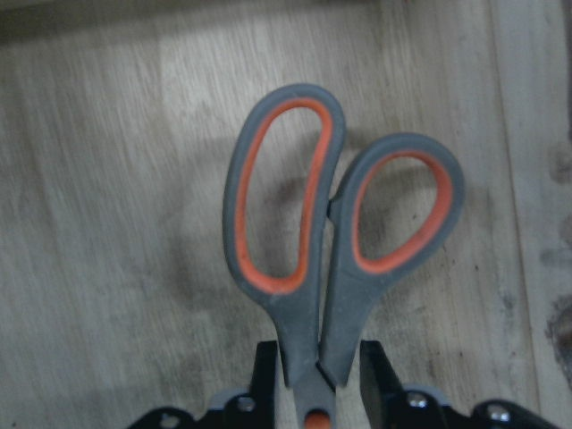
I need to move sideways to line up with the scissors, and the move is 2 mm left.
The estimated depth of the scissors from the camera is 142 mm.
